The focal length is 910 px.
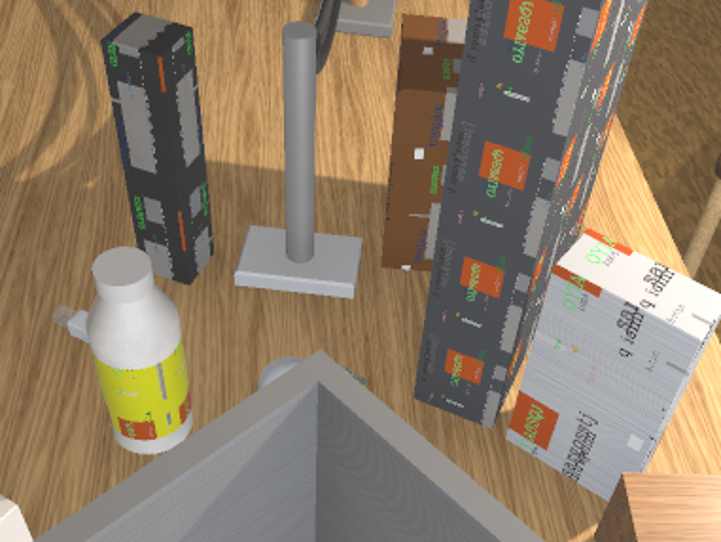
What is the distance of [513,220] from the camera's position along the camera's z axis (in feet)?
1.548

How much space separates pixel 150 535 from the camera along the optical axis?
36.9 cm

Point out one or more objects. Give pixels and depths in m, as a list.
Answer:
- box (161,141): 0.583 m
- block (701,516): 0.471 m
- bottle (139,353): 0.501 m

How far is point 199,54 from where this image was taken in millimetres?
891

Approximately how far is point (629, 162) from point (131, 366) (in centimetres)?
49.5

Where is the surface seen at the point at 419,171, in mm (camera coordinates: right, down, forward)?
(40, -68, 627)

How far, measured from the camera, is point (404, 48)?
617 millimetres

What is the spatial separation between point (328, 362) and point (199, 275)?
29.5cm

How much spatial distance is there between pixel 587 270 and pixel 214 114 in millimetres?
451

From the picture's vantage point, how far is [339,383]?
39.6cm

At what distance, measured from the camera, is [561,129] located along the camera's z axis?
425 mm

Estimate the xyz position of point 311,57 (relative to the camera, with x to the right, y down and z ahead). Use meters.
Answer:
(-0.029, -0.128, 0.556)

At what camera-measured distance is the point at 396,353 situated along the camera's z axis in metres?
0.633

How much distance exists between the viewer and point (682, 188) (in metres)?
2.048
